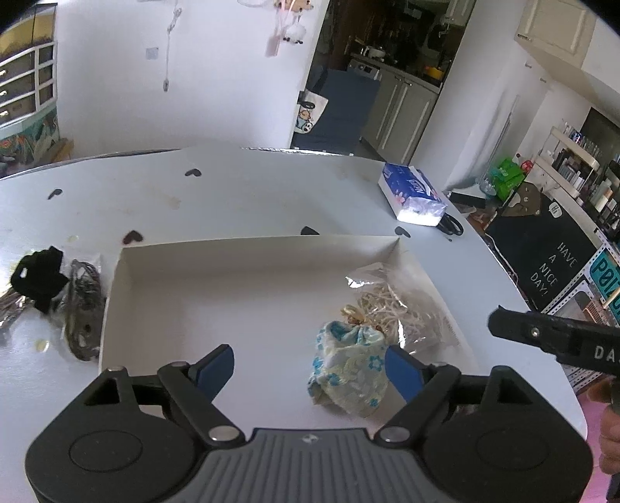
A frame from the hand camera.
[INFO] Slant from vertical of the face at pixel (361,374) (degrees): 73 deg
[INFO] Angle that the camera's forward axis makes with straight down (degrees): 48 deg
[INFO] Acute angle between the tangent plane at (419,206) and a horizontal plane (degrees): 84 deg
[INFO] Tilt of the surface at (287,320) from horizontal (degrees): 1 deg
